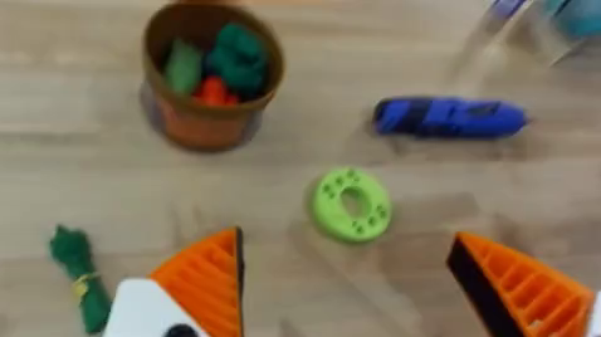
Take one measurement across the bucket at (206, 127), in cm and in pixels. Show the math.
Actual span ≈ 13.6 cm
Edge pixels: (145, 76), (282, 76)
Span in pixels = 282 - 145 = 137 px
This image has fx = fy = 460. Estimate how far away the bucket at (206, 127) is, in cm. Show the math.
Depth = focal length · actual span / span in pixels = 460 · 13.6 / 137 = 45.7 cm
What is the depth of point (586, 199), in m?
0.61
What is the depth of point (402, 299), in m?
0.50
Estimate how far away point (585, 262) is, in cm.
57.3
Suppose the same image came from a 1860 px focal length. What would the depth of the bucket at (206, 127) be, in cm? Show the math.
Depth = focal length · actual span / span in pixels = 1860 · 13.6 / 137 = 184.6 cm
